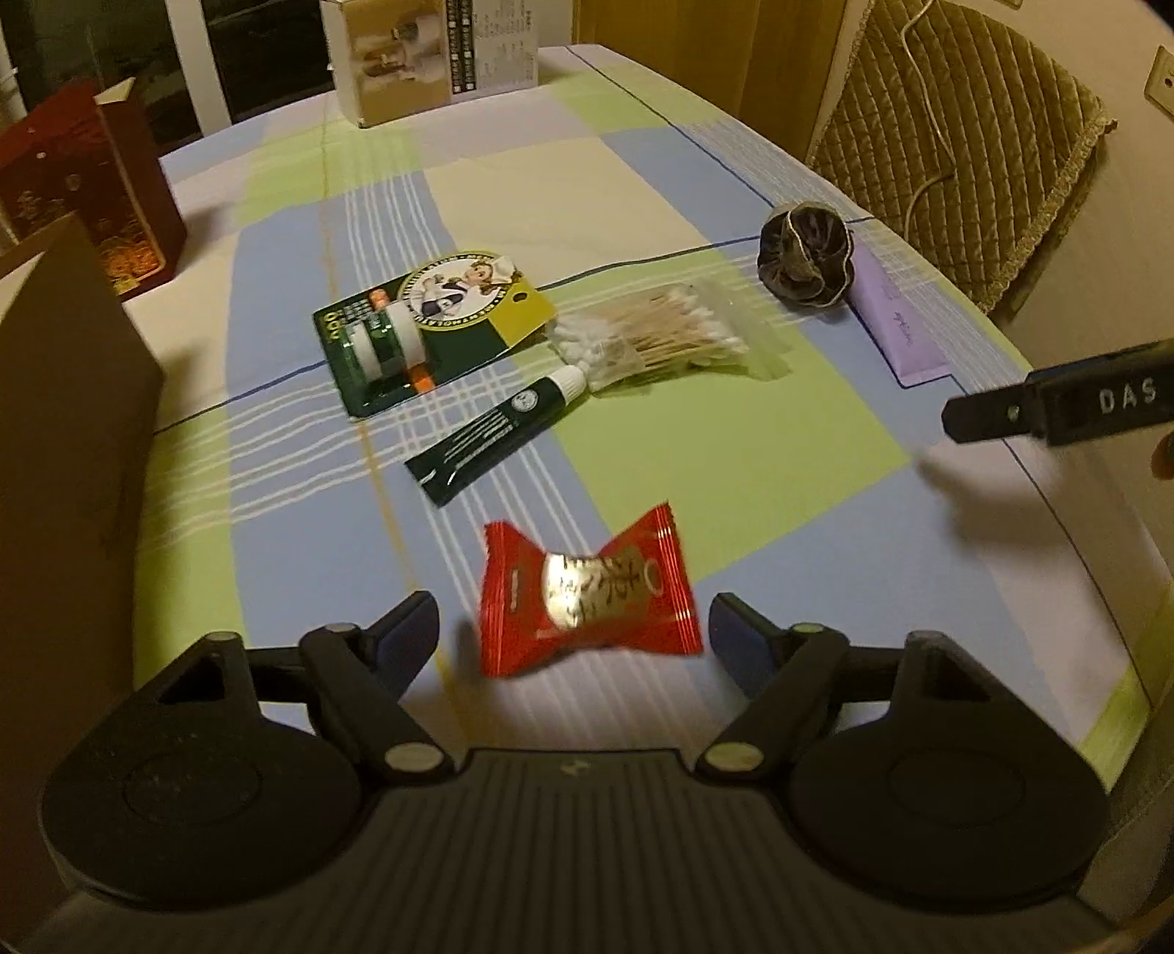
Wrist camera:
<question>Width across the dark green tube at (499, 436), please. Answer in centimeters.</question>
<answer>1.9 centimeters</answer>
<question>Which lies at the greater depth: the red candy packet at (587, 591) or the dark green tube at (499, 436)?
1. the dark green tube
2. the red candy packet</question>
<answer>1</answer>
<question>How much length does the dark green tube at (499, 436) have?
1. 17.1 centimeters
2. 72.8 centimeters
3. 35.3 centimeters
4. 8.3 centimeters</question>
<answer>4</answer>
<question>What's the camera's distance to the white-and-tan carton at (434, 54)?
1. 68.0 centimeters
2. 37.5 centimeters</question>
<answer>2</answer>
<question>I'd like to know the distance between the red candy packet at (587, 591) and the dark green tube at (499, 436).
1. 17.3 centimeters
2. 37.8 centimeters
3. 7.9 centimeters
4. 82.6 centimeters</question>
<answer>3</answer>
